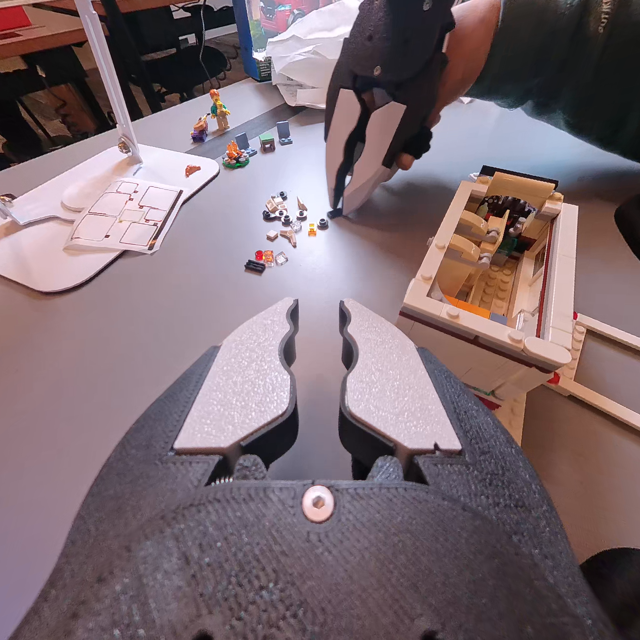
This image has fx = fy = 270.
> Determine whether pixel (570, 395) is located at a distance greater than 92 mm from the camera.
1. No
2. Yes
2.
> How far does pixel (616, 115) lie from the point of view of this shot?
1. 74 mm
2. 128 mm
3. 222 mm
3.
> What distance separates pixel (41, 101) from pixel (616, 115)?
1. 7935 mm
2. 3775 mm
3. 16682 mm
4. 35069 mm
2.
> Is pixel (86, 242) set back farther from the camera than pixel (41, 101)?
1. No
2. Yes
1.
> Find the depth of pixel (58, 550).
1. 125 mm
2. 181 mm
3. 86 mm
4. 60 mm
1.
